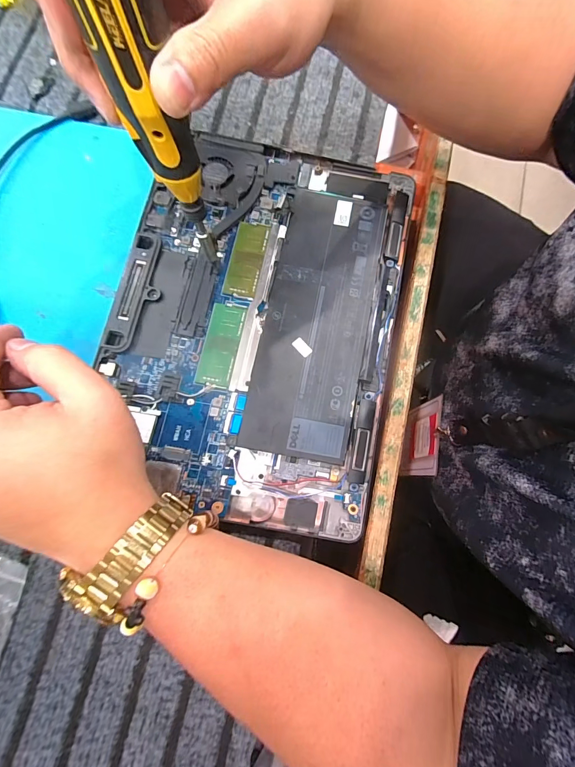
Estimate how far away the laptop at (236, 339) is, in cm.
29.7
